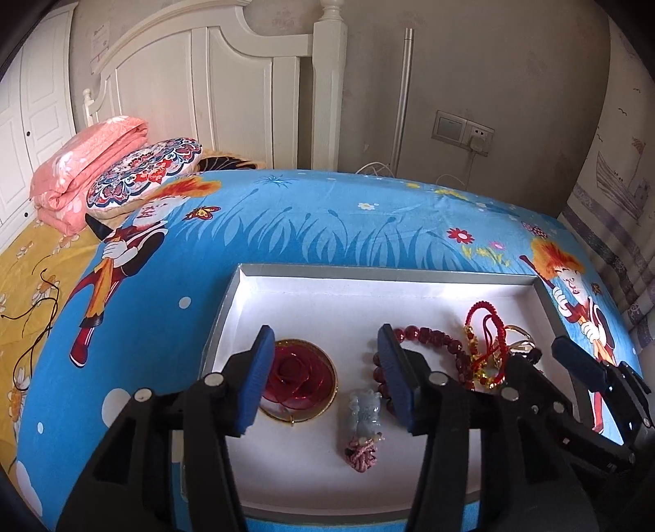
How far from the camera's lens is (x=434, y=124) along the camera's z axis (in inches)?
22.34

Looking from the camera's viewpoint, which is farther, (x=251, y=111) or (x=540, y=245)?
(x=251, y=111)

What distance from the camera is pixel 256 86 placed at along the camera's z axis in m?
0.581

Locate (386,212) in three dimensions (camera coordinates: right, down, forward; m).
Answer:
(0.077, -0.073, 0.312)

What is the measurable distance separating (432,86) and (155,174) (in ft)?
2.393

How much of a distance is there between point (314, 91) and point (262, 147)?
0.257 metres

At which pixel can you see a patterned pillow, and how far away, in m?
[147,172], 0.450 m

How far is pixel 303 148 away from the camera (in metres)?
0.699

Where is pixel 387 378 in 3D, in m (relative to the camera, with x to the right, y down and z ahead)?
(0.026, 0.046, 0.098)

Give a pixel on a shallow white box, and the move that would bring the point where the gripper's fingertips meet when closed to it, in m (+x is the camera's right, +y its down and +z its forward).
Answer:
(311, 299), offset (-0.011, -0.011, 0.066)

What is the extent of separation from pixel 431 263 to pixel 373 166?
480mm

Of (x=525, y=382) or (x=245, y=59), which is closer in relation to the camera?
(x=525, y=382)

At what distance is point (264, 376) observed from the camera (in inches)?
3.82

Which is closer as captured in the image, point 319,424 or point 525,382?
point 525,382

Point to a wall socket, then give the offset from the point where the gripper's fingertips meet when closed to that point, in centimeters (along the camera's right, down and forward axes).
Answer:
[465,131], offset (38.4, -41.7, 41.6)

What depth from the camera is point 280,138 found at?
68.6 cm

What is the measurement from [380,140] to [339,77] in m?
0.220

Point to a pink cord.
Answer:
[362,456]

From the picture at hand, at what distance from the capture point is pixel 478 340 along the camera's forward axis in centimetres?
17.6

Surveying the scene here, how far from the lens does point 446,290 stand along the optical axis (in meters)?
0.203

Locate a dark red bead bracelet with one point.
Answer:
[434,338]

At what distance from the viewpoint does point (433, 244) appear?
0.892 ft

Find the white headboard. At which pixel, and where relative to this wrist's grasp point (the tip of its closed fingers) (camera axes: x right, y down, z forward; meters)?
(213, 82), offset (-0.366, -0.640, 0.459)
